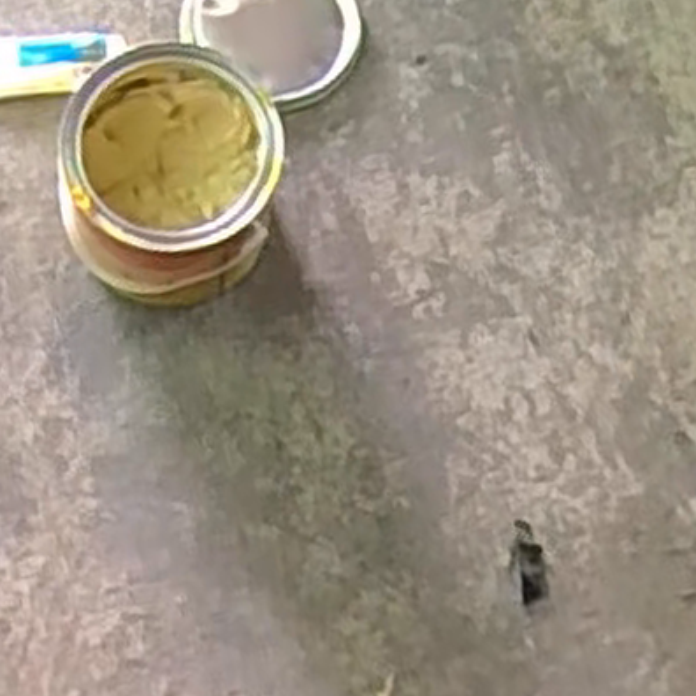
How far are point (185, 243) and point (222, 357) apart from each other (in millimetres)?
146

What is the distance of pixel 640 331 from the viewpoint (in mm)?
1165

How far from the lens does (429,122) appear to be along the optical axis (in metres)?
1.187

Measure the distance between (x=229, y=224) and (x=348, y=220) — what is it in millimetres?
184

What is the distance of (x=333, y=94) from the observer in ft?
3.859

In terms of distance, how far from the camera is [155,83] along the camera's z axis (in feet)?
3.428

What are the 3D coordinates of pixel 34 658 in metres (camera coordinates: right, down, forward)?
(-0.236, 0.232, 1.064)

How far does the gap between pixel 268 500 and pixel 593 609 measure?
0.834 ft

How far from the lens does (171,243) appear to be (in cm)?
100.6

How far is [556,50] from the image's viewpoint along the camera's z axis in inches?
47.57

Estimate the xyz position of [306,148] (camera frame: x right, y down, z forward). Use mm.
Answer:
(-34, -166, 1165)

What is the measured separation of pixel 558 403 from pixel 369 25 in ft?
1.150

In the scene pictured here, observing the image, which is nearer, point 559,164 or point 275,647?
point 275,647

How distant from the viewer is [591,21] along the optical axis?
3.992 feet

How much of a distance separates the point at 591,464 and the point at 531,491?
0.168 ft

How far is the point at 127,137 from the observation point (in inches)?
43.05

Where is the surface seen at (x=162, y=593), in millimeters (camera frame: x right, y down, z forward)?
(-141, 184, 1078)

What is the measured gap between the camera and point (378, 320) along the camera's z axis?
1148 millimetres

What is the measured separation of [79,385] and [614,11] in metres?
0.557
